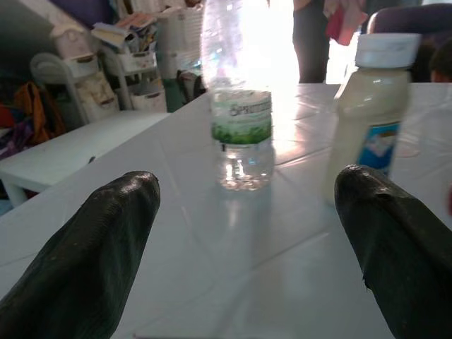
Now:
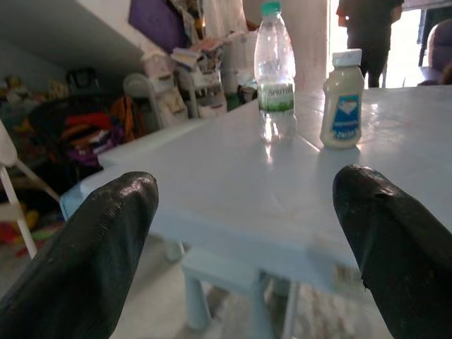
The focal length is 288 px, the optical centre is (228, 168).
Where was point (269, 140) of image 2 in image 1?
[231, 185]
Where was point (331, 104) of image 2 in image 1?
[353, 137]
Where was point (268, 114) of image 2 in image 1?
[229, 148]
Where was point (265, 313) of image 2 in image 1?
out of view
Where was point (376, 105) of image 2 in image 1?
hidden
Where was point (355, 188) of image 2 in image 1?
on the gripper
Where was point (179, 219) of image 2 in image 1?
out of view
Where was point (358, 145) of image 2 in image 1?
hidden
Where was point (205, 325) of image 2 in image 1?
out of view
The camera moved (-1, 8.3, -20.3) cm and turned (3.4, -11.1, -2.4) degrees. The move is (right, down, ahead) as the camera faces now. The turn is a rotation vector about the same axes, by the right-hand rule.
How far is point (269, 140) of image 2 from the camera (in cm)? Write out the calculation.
In image 1: (231, 185)
Lens distortion: small
With the camera's turn undone = (231, 185) rotated by (-3.4, 11.1, 2.4) degrees = (287, 204)
Shift in y = 204 - 140 = 64 px
Pixels from centre = 204 - 168 = 36 px
Depth = (focal length * move down - pixels from centre * move ahead) / shift = (288 * 8.3 - 36 * (-20.3)) / 64 = (2390.4 - (-730.8)) / 64 = 3121.2 / 64 = 48.8 cm
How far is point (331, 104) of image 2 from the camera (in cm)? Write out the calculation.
In image 1: (353, 137)
Lens distortion: small
With the camera's turn undone = (353, 137) rotated by (-3.4, 11.1, 2.4) degrees = (427, 159)
Shift in x = 427 - 331 = 96 px
Pixels from centre = 427 - 228 = 199 px
Depth = (focal length * move right - pixels from centre * move ahead) / shift = (288 * (-1) - 199 * (-20.3)) / 96 = (-288 - (-4039.7)) / 96 = 3751.7 / 96 = 39.1 cm
